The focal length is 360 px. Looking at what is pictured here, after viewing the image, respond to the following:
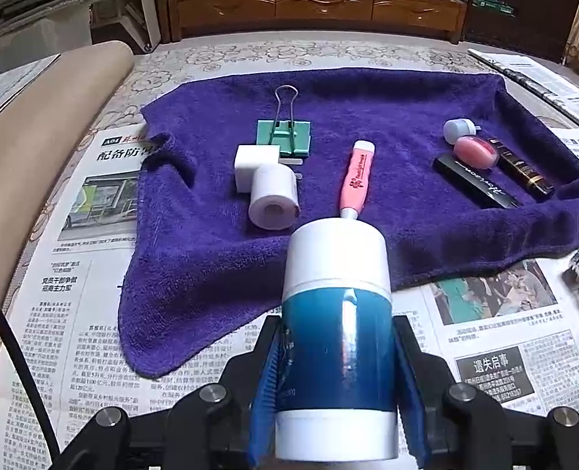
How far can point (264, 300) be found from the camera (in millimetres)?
183

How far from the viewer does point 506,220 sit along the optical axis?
17.8 centimetres

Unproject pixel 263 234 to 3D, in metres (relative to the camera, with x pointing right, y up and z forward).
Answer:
(-0.016, 0.000, 0.215)

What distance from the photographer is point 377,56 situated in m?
0.447

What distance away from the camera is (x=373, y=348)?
0.300 feet

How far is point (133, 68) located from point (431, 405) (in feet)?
1.753

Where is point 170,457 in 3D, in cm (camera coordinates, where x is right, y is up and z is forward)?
(-2.5, -4.3, 5.7)

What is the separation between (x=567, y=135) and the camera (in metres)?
0.325

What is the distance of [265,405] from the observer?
82 mm

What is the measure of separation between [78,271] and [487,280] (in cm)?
26.1

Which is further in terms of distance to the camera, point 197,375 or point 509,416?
point 197,375

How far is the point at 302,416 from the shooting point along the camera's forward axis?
0.085 m

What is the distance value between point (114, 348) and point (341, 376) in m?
0.139

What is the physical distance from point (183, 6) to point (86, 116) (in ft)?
5.868

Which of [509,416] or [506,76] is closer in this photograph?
[509,416]

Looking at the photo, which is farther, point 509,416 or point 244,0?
point 244,0

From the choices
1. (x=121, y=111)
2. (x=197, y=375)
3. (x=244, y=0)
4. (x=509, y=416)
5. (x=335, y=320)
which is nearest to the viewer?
(x=509, y=416)

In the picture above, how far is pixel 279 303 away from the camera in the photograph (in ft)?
0.608

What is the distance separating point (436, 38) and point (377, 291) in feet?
7.689

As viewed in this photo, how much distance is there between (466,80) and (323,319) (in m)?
0.350

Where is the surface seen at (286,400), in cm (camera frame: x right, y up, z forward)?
(-0.2, -4.5, 9.0)

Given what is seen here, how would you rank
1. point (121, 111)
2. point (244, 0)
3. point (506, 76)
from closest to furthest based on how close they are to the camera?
point (121, 111), point (506, 76), point (244, 0)

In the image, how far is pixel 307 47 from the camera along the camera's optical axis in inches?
18.23
